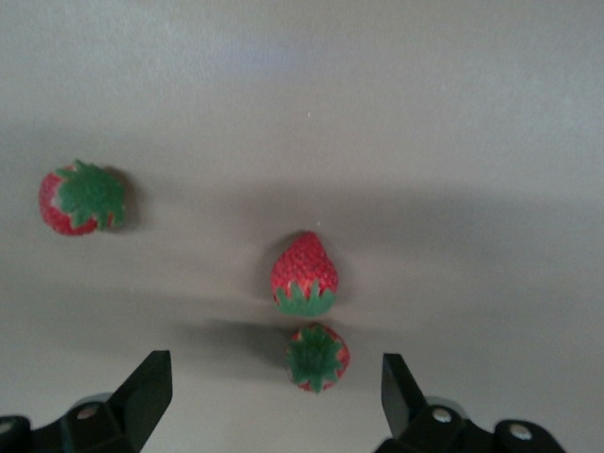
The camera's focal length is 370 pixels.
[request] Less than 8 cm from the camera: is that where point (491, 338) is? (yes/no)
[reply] No
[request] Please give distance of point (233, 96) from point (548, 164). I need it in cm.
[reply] 14.9 cm
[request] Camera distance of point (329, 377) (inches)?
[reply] 6.8 in
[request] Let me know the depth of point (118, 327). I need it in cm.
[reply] 18.7 cm
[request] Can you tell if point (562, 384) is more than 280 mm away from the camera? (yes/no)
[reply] No
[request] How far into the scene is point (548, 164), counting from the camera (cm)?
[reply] 17.0 cm
